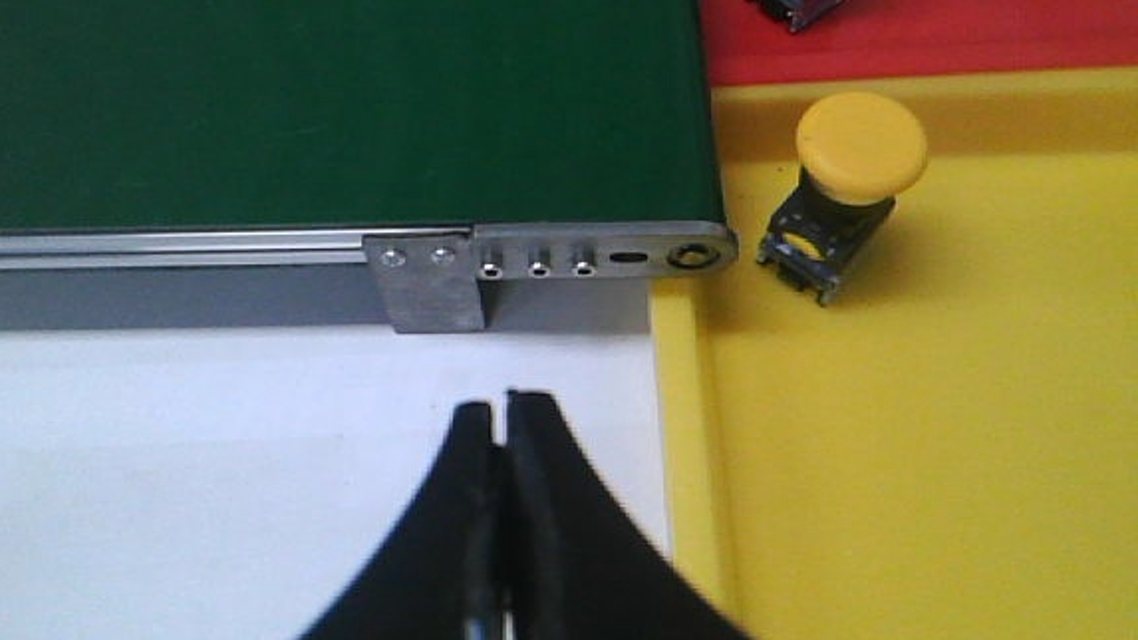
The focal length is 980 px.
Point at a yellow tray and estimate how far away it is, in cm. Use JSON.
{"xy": [902, 474], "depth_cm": 31.8}
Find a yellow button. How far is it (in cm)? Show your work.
Location: (862, 142)
Endpoints: (797, 148), (926, 148)
Span in the image = 926 − 797 = 129 px
True span ≈ 3.7 cm
Distance = focal length × true span ÷ span in the image = 980 × 3.7 ÷ 129 = 28.1 cm
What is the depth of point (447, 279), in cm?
31.7
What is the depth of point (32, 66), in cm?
33.6
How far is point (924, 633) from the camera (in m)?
0.29
